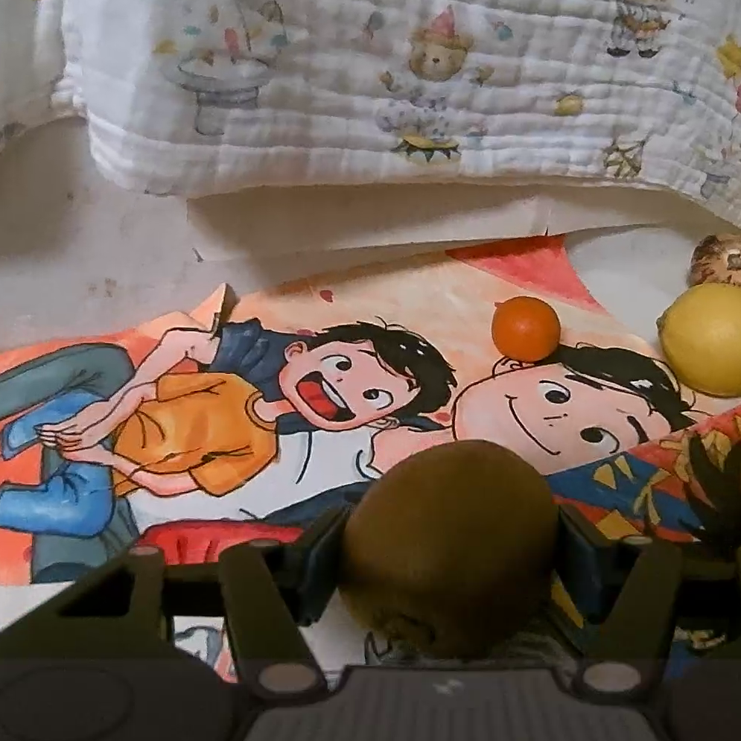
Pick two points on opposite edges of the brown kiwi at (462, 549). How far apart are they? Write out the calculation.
Actual size ≈ 5.2 cm
Edges: (344, 533), (552, 562)
Size in pixels = sqrt((552 - 344)^2 + (562 - 533)^2) = 210 px
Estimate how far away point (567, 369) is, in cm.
26.6
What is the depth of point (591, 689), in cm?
5.6
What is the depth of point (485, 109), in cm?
24.0
